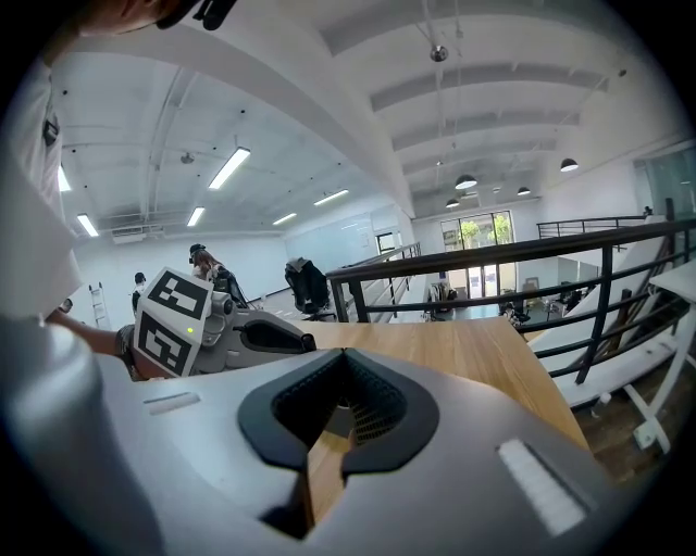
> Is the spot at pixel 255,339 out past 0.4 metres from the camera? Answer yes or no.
no
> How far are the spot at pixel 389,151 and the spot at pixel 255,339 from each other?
4.452 metres
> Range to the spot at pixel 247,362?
0.138 metres
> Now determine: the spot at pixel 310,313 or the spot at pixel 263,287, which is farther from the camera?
the spot at pixel 263,287
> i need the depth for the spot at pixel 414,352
0.462 metres
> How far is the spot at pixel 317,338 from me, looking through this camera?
0.700 metres
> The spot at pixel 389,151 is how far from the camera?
3.308 metres
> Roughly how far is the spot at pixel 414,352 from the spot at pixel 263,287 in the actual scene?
6.494 metres
